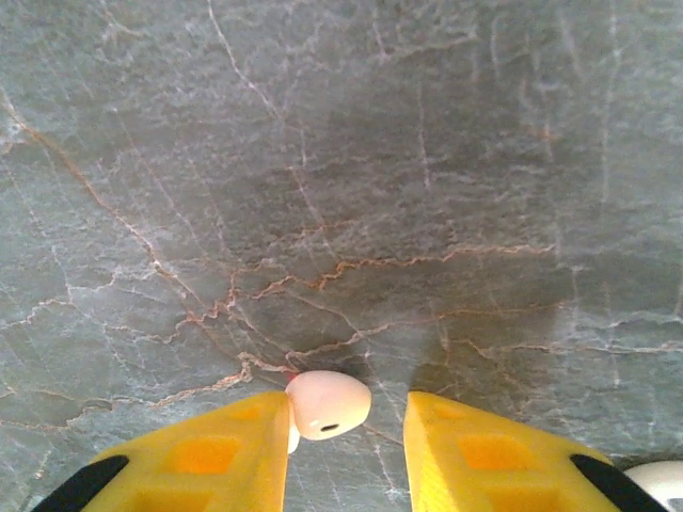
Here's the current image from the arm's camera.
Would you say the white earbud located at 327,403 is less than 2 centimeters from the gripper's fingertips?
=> yep
